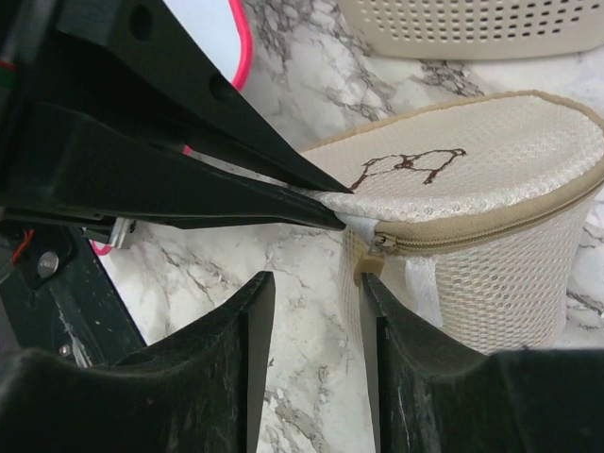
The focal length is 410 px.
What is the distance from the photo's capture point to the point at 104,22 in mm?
93

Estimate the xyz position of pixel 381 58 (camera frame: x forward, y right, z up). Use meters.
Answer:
(0.388, 0.077, 0.161)

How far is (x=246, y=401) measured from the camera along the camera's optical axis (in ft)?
0.324

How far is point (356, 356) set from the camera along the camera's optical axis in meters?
0.325

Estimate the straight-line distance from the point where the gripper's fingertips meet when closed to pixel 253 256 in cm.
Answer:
24.2

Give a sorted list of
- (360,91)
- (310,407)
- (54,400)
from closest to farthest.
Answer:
(54,400)
(310,407)
(360,91)

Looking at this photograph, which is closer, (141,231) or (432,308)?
(432,308)

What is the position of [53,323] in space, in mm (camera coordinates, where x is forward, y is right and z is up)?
(454, -265, -104)

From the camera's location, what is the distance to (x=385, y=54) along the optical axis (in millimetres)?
377

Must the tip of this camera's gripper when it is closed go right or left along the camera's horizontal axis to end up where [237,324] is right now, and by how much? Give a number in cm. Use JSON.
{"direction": "left", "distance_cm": 2.0}

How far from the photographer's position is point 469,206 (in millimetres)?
144

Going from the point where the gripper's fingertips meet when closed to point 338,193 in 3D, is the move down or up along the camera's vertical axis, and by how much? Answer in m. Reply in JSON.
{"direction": "up", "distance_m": 0.033}

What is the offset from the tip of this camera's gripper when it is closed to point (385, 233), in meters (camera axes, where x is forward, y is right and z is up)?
(0.001, 0.026, 0.017)

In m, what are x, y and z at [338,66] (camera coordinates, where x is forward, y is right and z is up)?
(0.405, 0.037, 0.159)

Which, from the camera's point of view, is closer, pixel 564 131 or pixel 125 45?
pixel 125 45

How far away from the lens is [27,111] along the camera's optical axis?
9.4 centimetres

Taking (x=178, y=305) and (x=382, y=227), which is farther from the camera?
(x=178, y=305)

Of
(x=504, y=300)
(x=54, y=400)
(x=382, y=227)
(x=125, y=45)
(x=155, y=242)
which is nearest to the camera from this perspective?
(x=54, y=400)

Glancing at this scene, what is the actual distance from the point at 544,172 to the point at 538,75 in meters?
0.230

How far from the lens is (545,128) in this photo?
0.176 meters

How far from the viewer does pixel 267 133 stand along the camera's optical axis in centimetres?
14.3

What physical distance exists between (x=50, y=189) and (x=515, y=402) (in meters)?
0.096

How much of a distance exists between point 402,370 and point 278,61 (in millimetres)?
424

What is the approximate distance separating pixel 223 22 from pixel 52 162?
0.647 ft

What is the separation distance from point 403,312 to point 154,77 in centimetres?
8.7

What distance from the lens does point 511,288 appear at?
0.168 m

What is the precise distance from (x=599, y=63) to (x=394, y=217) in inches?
11.45
